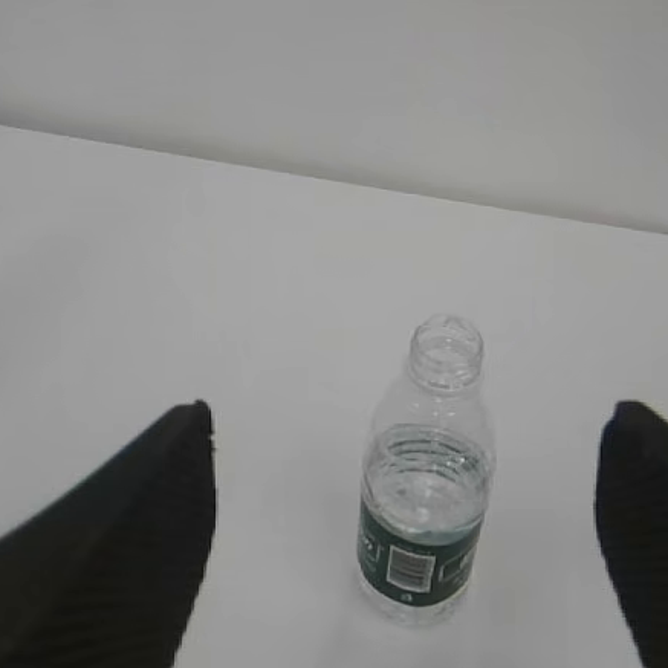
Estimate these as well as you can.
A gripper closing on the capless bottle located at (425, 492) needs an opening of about 5.7 cm.
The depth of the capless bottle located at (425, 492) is 32.1 cm.
